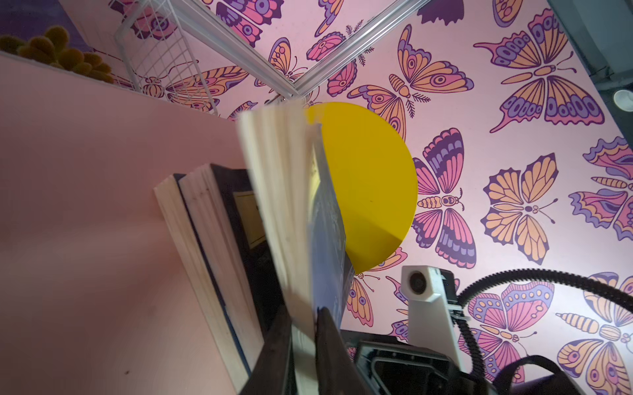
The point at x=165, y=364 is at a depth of 9 centimeters.
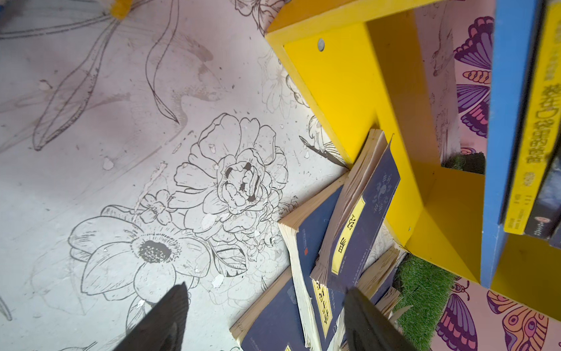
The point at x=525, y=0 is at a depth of 9 centimeters.
